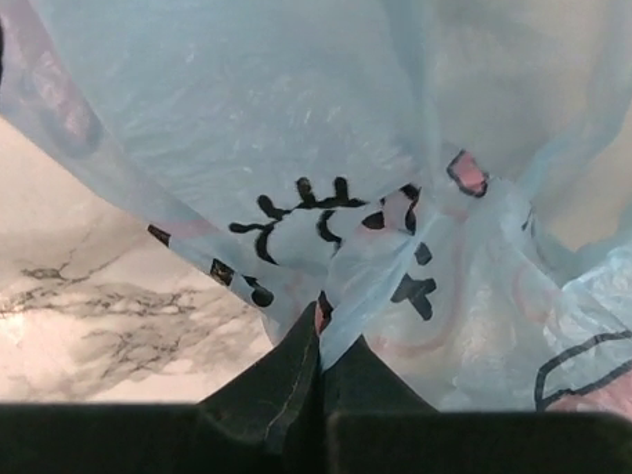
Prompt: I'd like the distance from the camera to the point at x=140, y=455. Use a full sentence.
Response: The point at x=140, y=455 sits 32 mm from the camera.

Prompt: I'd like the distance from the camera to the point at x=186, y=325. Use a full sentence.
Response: The point at x=186, y=325 sits 253 mm from the camera.

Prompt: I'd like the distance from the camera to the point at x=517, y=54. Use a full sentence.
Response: The point at x=517, y=54 sits 257 mm from the camera.

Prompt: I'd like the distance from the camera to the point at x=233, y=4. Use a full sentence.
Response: The point at x=233, y=4 sits 222 mm from the camera.

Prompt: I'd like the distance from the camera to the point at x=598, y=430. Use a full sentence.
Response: The point at x=598, y=430 sits 31 mm from the camera.

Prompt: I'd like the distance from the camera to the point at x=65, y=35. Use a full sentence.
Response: The point at x=65, y=35 sits 210 mm from the camera.

